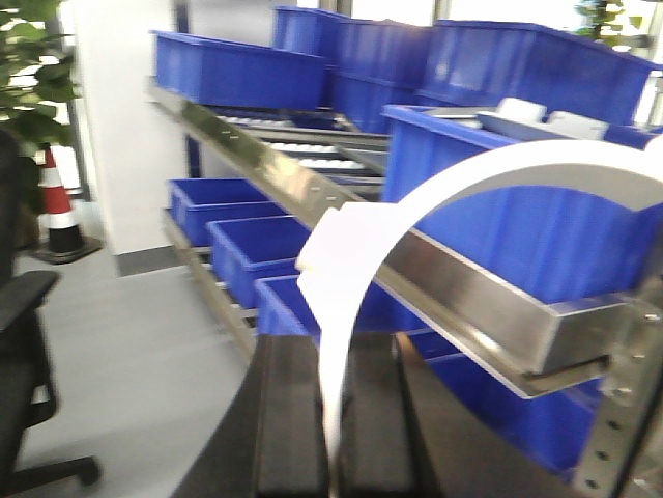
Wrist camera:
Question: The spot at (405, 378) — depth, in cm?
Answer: Close to 9.5 cm.

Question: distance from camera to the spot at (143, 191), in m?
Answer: Estimated at 2.666 m.

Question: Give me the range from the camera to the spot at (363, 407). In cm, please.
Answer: Approximately 8.7 cm.

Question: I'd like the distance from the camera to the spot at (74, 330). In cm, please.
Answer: The depth is 237.3 cm.

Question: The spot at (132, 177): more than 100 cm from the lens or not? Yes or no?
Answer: yes

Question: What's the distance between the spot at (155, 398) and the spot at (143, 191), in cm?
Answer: The distance is about 113.6 cm.

